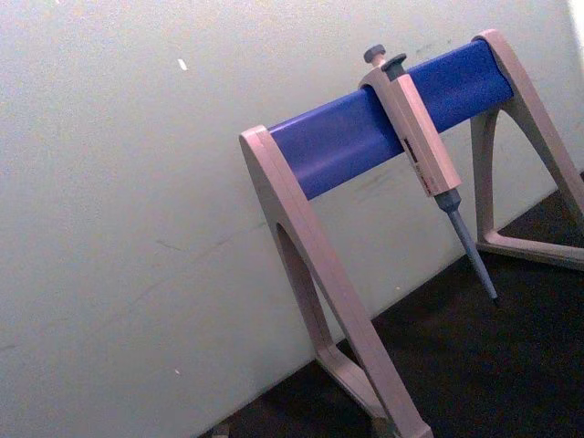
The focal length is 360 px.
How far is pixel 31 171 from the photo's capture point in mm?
307

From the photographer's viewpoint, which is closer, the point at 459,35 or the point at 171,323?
the point at 171,323

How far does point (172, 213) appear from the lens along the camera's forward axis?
1.163ft

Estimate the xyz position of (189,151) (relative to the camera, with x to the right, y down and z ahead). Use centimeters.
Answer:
(-10.1, -6.0, 34.9)

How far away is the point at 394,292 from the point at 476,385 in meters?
0.212

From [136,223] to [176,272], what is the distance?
64 millimetres

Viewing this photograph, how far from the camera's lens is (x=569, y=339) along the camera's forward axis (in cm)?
24.2

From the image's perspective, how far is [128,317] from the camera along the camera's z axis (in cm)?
35.9

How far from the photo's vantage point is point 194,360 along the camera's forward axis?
392 mm

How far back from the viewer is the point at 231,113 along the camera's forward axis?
0.356 meters

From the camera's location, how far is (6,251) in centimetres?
31.2

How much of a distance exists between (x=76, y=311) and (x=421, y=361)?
12.40 inches

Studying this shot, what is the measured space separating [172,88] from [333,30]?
0.178 m

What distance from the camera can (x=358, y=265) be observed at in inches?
16.96

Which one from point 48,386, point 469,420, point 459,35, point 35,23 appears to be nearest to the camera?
point 469,420

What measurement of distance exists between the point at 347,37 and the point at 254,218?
0.713 ft

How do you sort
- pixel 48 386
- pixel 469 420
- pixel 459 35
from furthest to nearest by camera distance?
1. pixel 459 35
2. pixel 48 386
3. pixel 469 420

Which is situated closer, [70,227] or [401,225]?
[70,227]

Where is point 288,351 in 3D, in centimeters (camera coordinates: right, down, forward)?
(-0.6, 16.5, 42.7)

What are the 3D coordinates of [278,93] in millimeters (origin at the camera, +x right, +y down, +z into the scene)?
(-15, -123, 369)

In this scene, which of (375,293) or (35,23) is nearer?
(35,23)

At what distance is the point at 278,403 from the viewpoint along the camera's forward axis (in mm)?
333

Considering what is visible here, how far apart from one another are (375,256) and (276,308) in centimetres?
13.4
